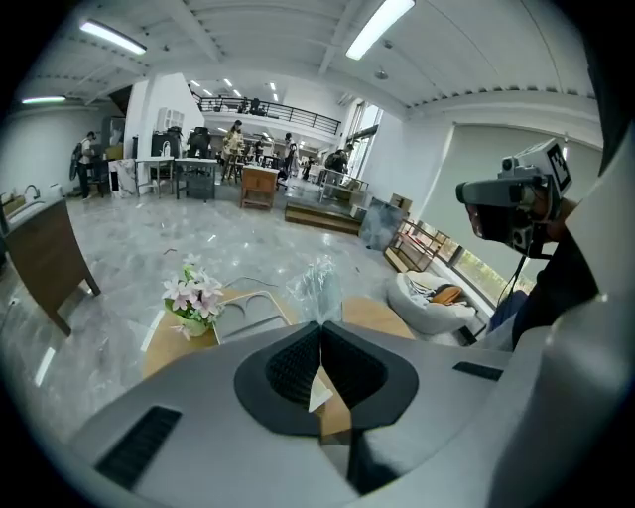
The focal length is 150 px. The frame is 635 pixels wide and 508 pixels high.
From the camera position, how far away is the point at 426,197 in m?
2.189

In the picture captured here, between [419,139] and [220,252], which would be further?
[419,139]

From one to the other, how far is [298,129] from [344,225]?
4695mm

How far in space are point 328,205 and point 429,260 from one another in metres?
2.480

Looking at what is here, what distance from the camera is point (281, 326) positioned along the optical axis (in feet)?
1.358

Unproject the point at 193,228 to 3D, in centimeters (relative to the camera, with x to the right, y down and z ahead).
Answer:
(-161.5, -28.0, 163.4)

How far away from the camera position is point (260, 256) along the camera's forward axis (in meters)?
1.562

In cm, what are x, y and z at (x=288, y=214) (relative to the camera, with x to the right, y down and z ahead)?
(-52.5, -64.4, 266.4)

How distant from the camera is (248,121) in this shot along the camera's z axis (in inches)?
177.93

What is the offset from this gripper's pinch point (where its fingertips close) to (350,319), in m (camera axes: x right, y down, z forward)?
(0.136, 0.247, 0.487)

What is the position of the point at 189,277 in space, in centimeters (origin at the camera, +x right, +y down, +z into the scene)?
(-38.4, 8.2, 36.5)

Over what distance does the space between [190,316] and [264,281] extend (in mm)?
985

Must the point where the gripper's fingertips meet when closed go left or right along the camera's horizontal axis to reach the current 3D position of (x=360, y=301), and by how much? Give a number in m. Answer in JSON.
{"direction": "right", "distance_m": 0.212}

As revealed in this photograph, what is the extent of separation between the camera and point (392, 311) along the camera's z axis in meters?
0.700

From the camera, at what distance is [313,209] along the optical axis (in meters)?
2.974

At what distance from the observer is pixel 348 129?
4.525 metres

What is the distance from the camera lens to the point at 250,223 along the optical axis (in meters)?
2.167

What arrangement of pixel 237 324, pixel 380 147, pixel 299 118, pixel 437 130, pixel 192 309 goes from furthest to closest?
1. pixel 299 118
2. pixel 380 147
3. pixel 437 130
4. pixel 237 324
5. pixel 192 309

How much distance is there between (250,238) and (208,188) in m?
1.923

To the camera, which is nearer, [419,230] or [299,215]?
[419,230]

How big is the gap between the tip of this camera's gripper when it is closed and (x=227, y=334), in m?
0.380

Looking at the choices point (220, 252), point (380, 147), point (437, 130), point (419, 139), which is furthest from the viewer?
point (380, 147)

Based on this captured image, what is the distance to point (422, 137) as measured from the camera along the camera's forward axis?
2051mm

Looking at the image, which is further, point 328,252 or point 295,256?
point 328,252

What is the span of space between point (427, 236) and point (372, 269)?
0.897 m

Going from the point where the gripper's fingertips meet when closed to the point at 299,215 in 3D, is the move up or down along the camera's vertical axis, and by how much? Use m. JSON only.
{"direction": "up", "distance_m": 0.697}

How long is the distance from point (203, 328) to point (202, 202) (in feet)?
9.845
